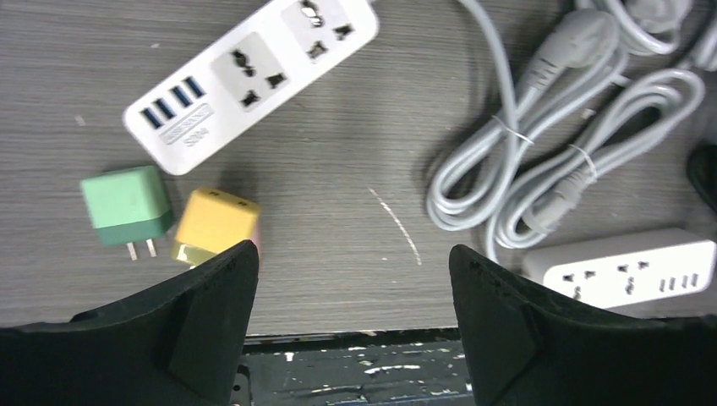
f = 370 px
the surface at (484, 76) ↔ the surface at (667, 24) distance ... 114 mm
depth diff the surface at (663, 183) - the surface at (667, 24) ... 82 mm
the surface at (34, 142) camera depth ... 233 mm
the surface at (564, 165) to the surface at (663, 183) straight line ... 118 mm
lens-to-surface at (564, 165) distance ... 274 mm
direct distance the surface at (561, 181)–the surface at (435, 194) ... 96 mm
